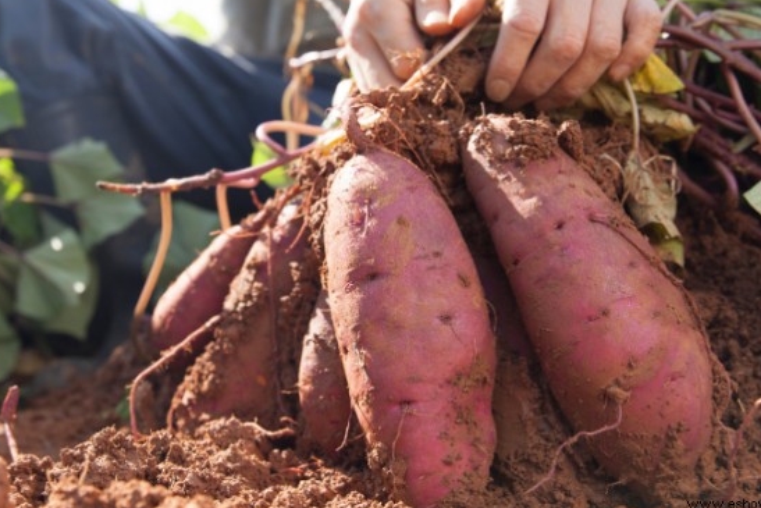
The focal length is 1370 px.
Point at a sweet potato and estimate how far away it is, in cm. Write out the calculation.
Position in the image: (594, 304)
Edge pixels: (491, 117), (683, 471)
Size in pixels = √((683 - 491)² + (471 - 117)²) = 403 px
Physical size ≈ 18.5 cm
Depth = focal length · physical size / size in pixels = 1370 · 18.5 / 403 = 62.9 cm
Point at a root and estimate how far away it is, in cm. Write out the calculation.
Position in the image: (153, 273)
Edge pixels: (137, 352), (170, 194)
Size in pixels = √((170 - 137)² + (352 - 194)²) = 161 px
Physical size ≈ 9.0 cm
Depth = focal length · physical size / size in pixels = 1370 · 9.0 / 161 = 76.6 cm
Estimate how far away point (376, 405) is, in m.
0.617
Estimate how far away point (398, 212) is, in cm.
63.5
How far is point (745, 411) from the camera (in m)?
0.645
